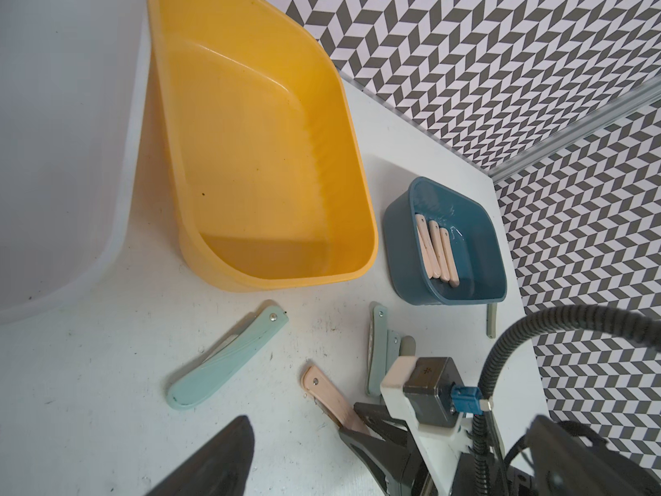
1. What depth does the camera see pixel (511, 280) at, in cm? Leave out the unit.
62.5
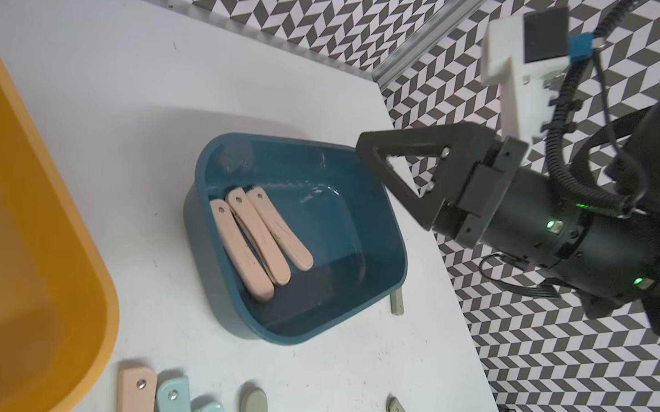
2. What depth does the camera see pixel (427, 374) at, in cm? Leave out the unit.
44.5
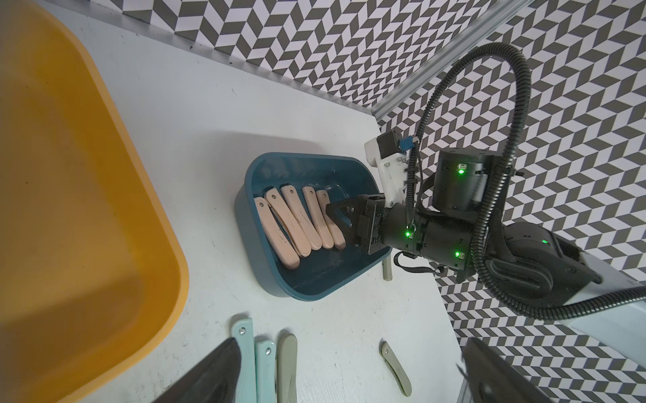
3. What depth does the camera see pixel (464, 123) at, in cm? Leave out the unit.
57.8
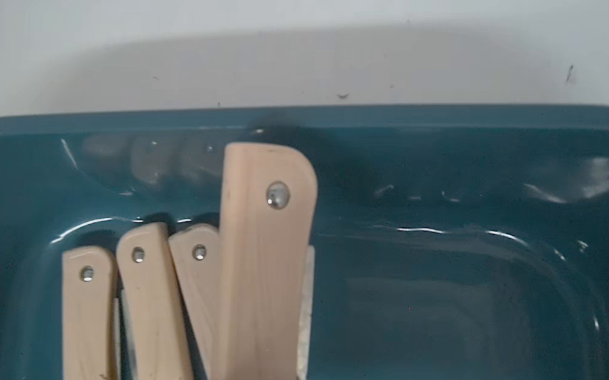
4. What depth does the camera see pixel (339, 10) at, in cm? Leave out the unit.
18.1
